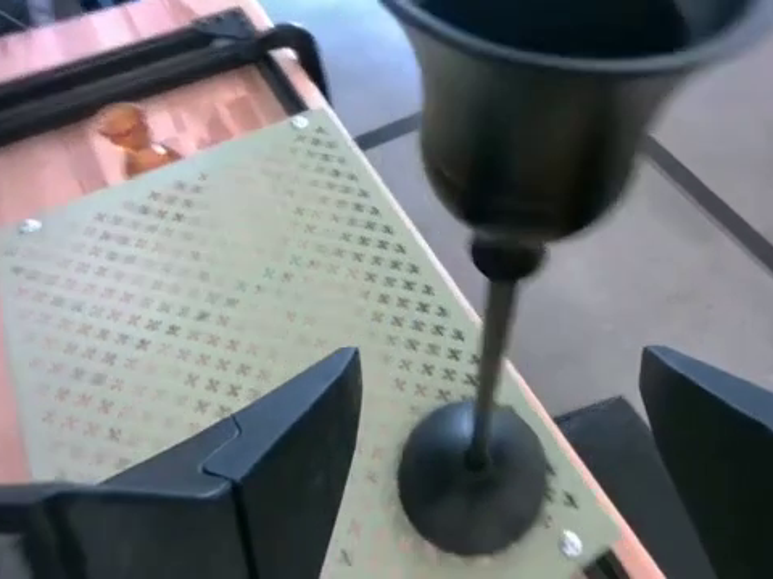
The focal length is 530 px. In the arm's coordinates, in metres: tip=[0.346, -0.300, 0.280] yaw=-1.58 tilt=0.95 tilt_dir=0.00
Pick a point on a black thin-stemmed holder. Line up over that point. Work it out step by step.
Black thin-stemmed holder: at (472, 465)
Going straight down, the gripper lands at: (486, 504)
Gap right in the image ~ -0.006 m
Gap up in the image ~ 0.014 m
Image right, in the arm's axes = (cos(yaw), sin(yaw)) = (cos(-1.58), sin(-1.58)) = (-0.009, -1.000)
Image up, in the arm's axes = (-sin(yaw), cos(yaw)) = (1.000, -0.009)
Move = gap right * image right + gap up * image up = -0.006 * (-0.009, -1.000) + 0.014 * (1.000, -0.009) = (0.014, 0.006) m
New position = tip + move = (0.346, -0.300) + (0.014, 0.006) = (0.360, -0.294) m
Length of the move = sqrt(0.014**2 + 0.006**2) = 0.015 m
Lined up before the move (within 0.02 m)? 0.015 < 0.02, so yes
